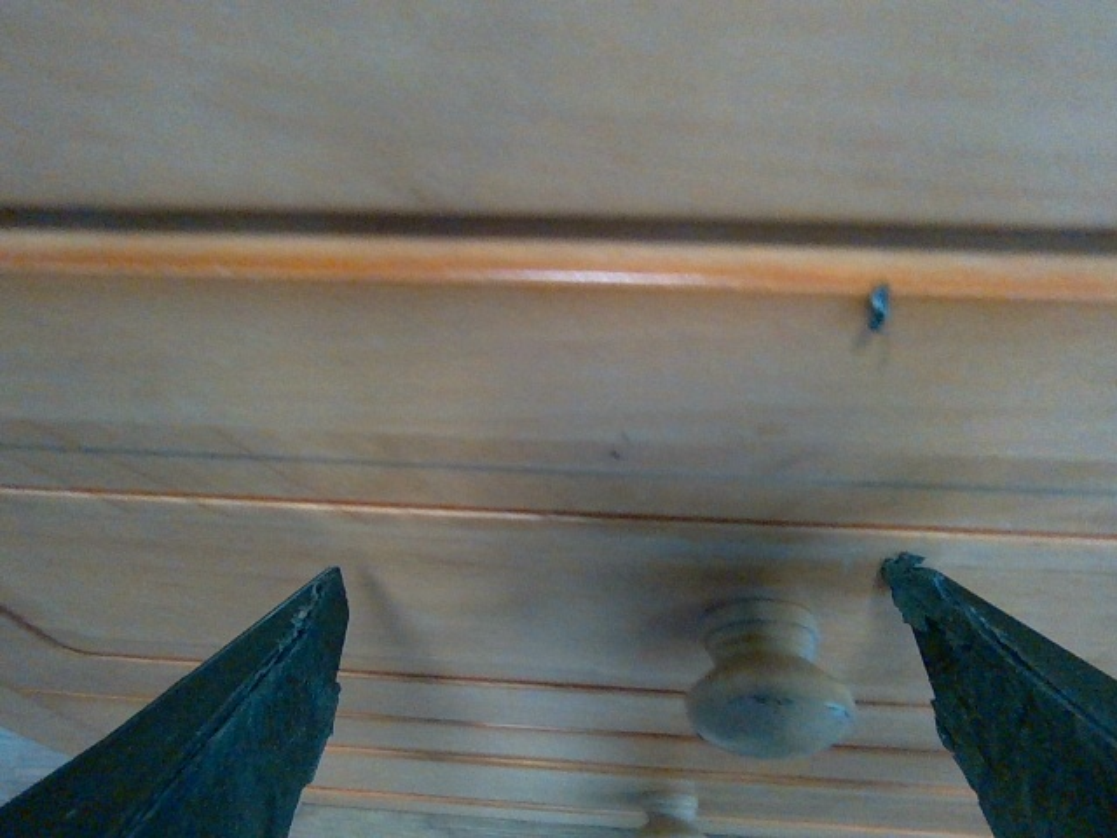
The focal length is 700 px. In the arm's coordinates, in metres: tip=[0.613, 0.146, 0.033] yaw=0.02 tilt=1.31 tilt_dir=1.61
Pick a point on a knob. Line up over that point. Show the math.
Knob: at (770, 681)
Where the gripper would land: (614, 583)
Offset right in the picture ≈ 0.022 m
Offset up in the picture ≈ -0.010 m
Picture right, in the arm's axes = (cos(yaw), sin(yaw)) = (cos(0.02), sin(0.02)) = (1.000, 0.020)
Picture up, in the arm's axes = (-sin(yaw), cos(yaw)) = (-0.020, 1.000)
Move = offset right × picture right + offset up × picture up = 0.022 × (1.000, 0.020) + (-0.010) × (-0.020, 1.000) = (0.022, -0.010) m
New position = tip + move = (0.613, 0.146) + (0.022, -0.010) = (0.635, 0.136) m
Length of the move = √(0.022² + (-0.010)²) = 0.024 m
Lined up to begin with (within 0.02 m)? 0.024 ≥ 0.02, so no
